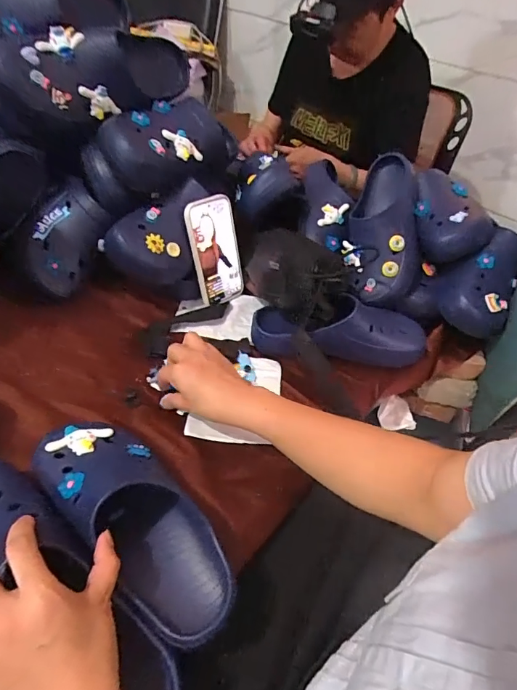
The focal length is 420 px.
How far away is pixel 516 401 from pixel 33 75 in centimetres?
79.8

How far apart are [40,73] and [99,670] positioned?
63.7 cm

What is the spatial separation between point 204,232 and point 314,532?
44.2cm

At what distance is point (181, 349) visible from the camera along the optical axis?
51.6 centimetres

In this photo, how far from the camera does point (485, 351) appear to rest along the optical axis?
720 millimetres

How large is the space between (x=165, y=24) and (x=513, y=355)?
6.922ft

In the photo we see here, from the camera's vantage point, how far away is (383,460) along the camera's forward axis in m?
0.42

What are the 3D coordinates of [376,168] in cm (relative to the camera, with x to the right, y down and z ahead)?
(20.9, -31.2, 74.4)

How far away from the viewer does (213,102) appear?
76.00 inches

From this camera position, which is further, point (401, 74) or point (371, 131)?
point (371, 131)

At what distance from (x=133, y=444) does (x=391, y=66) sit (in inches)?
47.06

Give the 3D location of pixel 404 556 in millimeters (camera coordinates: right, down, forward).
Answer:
(165, 240, 476)

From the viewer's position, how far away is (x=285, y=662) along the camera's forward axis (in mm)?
432

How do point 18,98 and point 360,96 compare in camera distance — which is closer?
point 18,98

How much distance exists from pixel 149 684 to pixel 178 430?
246 millimetres

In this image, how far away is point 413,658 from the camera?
9.38 inches

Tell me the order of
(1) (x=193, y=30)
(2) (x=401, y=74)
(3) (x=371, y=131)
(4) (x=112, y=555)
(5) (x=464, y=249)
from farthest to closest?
(1) (x=193, y=30)
(3) (x=371, y=131)
(2) (x=401, y=74)
(5) (x=464, y=249)
(4) (x=112, y=555)

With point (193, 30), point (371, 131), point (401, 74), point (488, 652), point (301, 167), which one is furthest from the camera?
point (193, 30)

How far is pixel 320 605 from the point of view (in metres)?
0.47

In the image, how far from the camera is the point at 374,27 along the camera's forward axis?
857 mm

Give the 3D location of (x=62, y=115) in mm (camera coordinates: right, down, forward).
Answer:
(-262, -307, 562)

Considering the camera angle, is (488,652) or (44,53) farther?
(44,53)

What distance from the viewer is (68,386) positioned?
551 mm
